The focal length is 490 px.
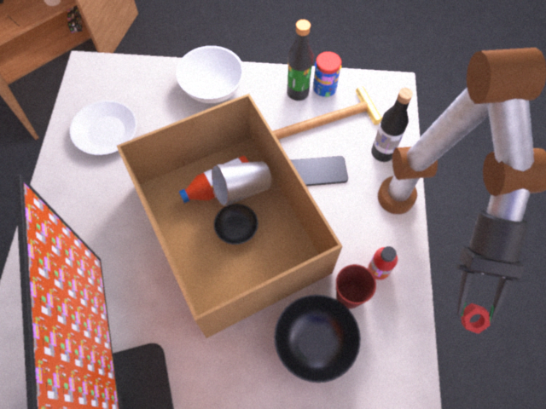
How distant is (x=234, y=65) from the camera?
50.18 inches

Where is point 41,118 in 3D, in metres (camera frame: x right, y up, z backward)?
(-0.938, 0.348, -2.043)

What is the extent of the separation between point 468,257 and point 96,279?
66.7 centimetres

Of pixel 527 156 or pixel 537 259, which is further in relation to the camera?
pixel 537 259

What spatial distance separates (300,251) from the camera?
3.587 feet

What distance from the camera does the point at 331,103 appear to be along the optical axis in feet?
4.171

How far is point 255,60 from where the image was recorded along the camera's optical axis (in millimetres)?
2186

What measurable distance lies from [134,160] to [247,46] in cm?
131.3

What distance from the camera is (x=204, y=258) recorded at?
1086 mm

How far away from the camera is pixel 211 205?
1.141m

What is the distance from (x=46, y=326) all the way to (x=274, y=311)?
1.613ft

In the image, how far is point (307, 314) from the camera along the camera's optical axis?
102.1cm

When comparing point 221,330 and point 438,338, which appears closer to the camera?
point 221,330

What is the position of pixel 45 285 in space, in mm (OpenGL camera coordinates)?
(-309, -110, -684)

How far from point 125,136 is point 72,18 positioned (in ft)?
4.280

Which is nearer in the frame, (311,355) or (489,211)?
(489,211)

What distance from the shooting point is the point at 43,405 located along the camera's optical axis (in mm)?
587

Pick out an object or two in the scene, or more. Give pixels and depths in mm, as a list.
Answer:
- bowl (235,224): 1117 mm
- nut (478,325): 779 mm
- plate (102,127): 1230 mm
- cup (240,181): 1031 mm
